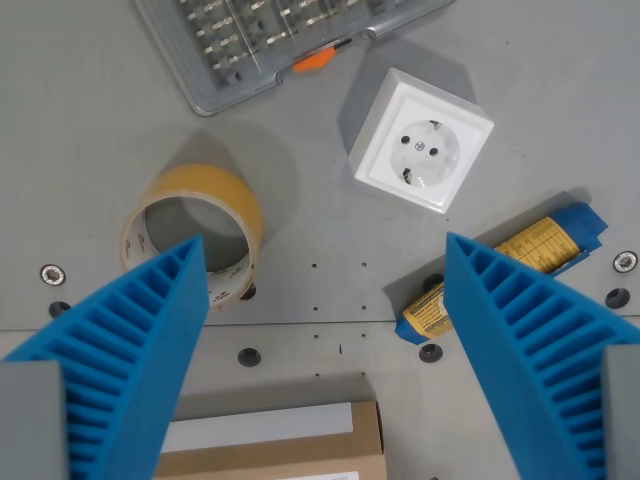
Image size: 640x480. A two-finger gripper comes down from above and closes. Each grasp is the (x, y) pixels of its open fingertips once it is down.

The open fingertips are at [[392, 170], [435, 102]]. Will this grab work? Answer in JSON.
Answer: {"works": false, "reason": "too_narrow"}

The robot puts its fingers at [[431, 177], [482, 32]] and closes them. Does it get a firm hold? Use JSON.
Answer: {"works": false, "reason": "finger_hits_object"}

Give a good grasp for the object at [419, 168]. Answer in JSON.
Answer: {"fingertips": [[353, 112], [475, 164]]}

